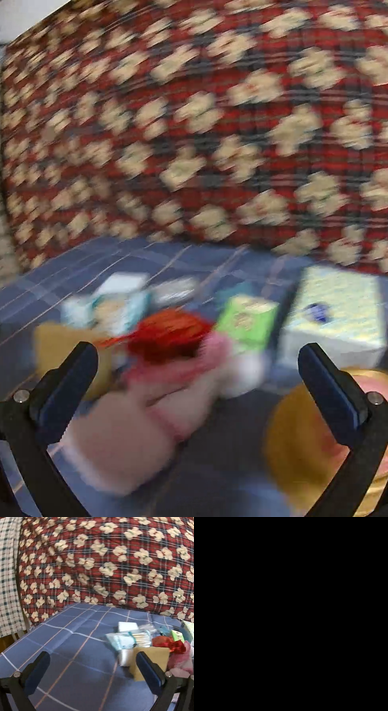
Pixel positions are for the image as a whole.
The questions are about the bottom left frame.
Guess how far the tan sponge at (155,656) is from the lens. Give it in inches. 6 inches from the camera.
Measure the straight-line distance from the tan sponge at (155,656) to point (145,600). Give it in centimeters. Estimated: 34 centimeters.
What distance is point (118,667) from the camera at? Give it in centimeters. It's 19 centimeters away.
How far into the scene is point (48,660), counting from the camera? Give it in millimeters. Close to 94 millimeters.
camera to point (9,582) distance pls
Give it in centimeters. About 52 centimeters.
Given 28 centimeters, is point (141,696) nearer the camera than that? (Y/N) Y
